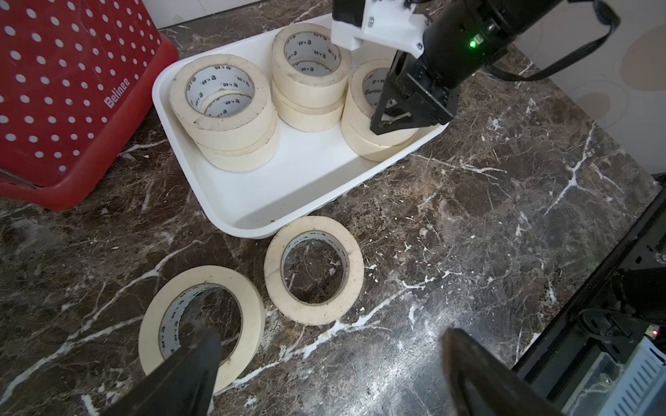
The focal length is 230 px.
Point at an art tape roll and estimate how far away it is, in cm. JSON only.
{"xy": [310, 227], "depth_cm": 28.4}
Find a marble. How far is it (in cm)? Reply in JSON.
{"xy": [484, 227], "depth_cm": 35.7}
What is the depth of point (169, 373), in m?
0.07
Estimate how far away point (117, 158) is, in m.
0.32
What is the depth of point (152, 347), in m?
0.23
